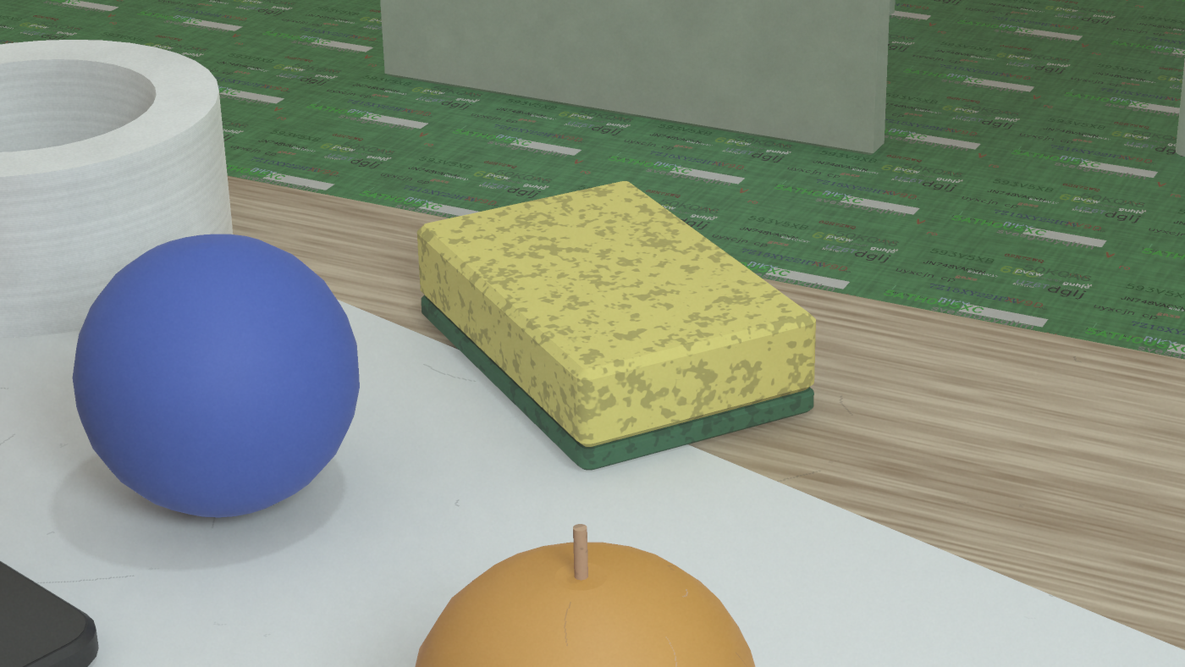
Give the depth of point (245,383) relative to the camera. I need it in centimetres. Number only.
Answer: 51.0
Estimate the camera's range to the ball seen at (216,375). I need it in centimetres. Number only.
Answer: 50.9
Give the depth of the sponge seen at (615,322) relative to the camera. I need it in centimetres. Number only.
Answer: 57.6
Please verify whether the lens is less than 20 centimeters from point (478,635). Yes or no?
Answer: No.
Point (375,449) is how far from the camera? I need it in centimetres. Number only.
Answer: 57.6
